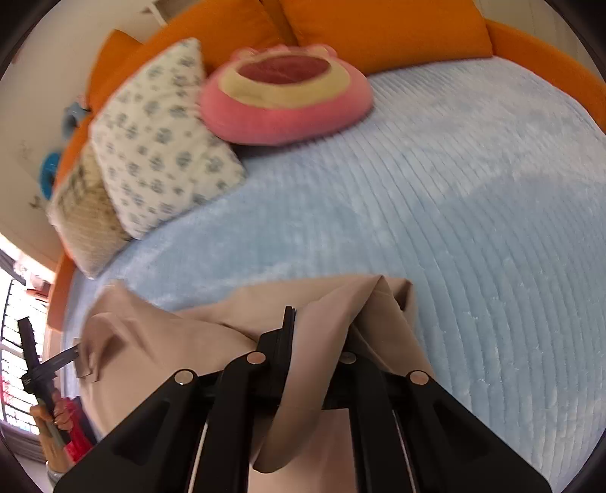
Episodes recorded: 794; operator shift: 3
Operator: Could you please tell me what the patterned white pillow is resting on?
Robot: The light blue quilted cover
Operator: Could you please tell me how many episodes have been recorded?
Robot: 794 episodes
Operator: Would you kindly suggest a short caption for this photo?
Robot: Gripper holding fabric over a blue-covered sofa
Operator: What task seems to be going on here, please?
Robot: Handling or folding a beige cloth
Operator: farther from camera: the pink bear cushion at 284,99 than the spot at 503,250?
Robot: yes
